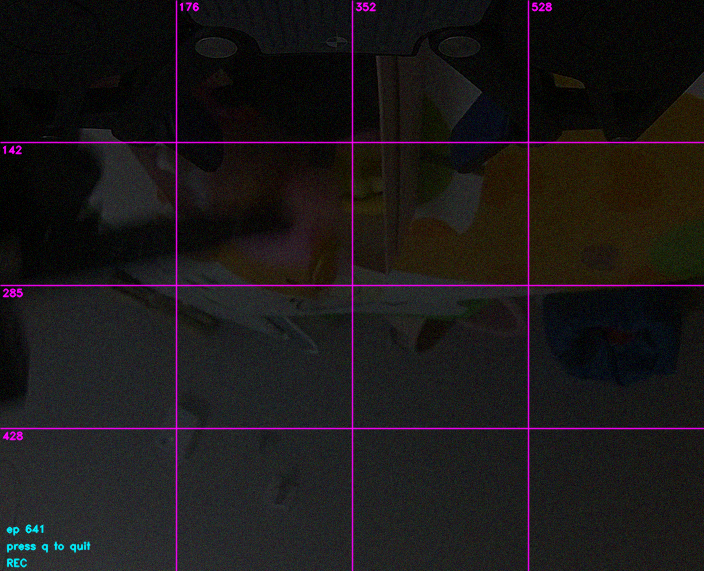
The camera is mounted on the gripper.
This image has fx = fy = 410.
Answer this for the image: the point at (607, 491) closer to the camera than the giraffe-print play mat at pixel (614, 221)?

no

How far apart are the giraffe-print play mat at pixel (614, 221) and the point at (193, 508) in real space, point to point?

1.280 meters

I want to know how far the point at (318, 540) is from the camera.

0.956 meters

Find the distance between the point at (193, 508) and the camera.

1.060 meters

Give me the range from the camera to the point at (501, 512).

0.881 meters

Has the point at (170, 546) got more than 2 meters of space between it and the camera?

no

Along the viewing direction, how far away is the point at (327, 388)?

1.149 meters

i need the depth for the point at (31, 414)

1.331 meters

